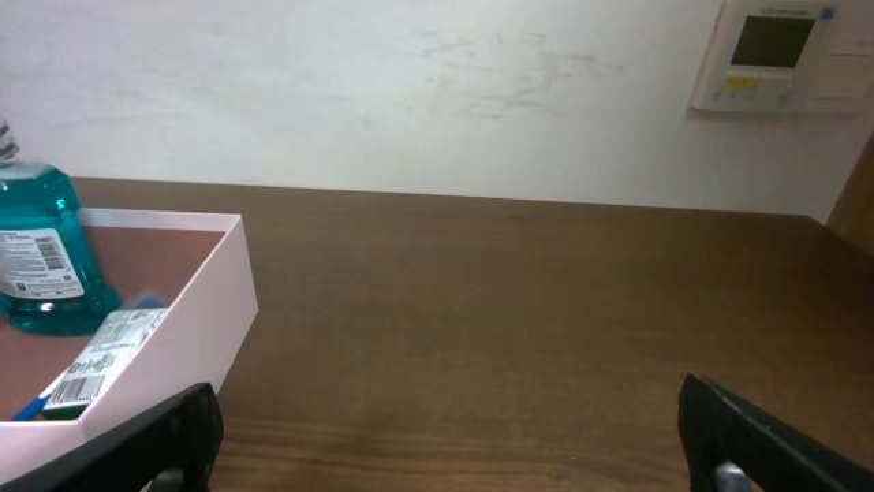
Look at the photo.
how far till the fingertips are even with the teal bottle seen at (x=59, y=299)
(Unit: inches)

8.0in

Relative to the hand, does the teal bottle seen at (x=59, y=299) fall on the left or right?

Left

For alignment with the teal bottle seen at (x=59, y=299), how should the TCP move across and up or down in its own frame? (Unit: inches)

Left 10.9in, down 4.0in

